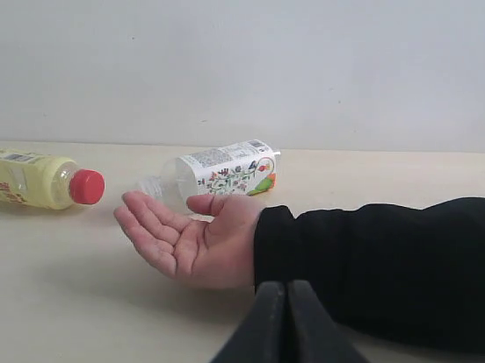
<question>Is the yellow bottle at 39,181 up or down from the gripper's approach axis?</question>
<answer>down</answer>
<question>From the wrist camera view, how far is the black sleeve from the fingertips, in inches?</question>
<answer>7.4 inches</answer>
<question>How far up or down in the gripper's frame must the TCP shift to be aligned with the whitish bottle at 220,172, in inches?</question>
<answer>down 3.0 inches</answer>
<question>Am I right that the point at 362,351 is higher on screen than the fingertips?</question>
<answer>no</answer>
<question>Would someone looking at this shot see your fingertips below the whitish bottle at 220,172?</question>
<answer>yes</answer>
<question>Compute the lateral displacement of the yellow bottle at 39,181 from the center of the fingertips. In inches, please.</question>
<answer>left 10.1 inches</answer>
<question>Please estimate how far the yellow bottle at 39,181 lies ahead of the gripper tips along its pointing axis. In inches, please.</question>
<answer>13.7 inches</answer>
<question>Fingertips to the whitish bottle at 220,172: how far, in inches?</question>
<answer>15.0 inches</answer>
